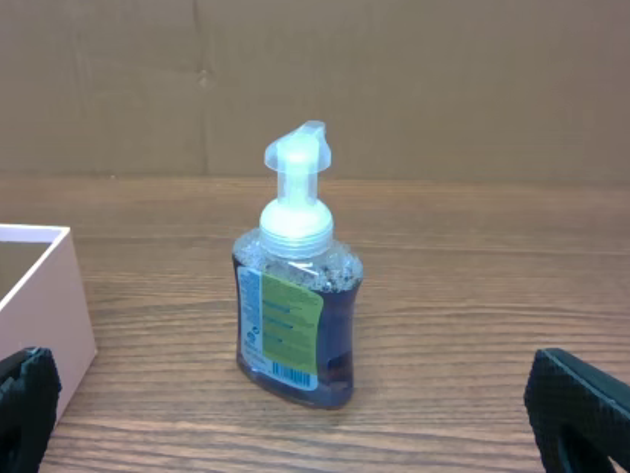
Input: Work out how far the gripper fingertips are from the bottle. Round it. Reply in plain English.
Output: Distance is 18 centimetres.
